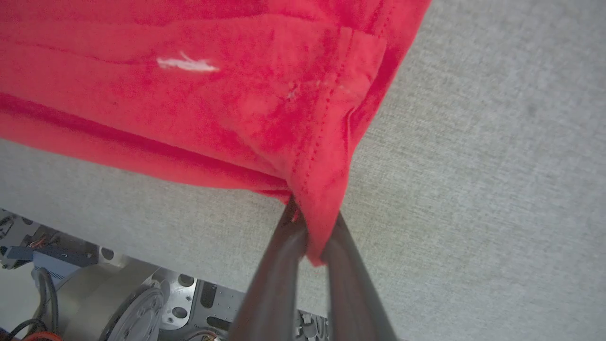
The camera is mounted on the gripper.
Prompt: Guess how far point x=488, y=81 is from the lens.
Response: I'd estimate 91 millimeters.

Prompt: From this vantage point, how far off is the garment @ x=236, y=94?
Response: Estimated at 91 millimeters.

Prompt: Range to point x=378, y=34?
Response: About 85 millimeters from the camera.

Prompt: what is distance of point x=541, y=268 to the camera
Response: The depth is 117 millimeters.

